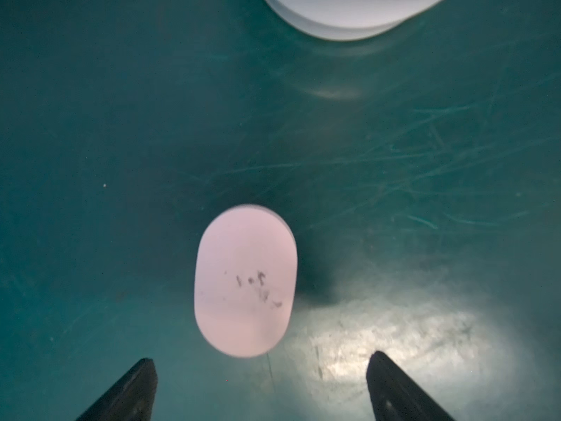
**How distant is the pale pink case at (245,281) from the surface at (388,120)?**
Just about 9.0 centimetres.

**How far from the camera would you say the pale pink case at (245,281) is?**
It's about 9.4 centimetres away.

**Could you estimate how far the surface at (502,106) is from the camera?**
The camera is 11.3 centimetres from the surface at (502,106).

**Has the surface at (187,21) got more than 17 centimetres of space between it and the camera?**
no

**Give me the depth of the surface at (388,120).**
About 11.3 centimetres.

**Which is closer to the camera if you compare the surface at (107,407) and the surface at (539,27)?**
Pretty sure it's the surface at (107,407).

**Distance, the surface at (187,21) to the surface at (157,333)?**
The distance is about 14.2 centimetres.

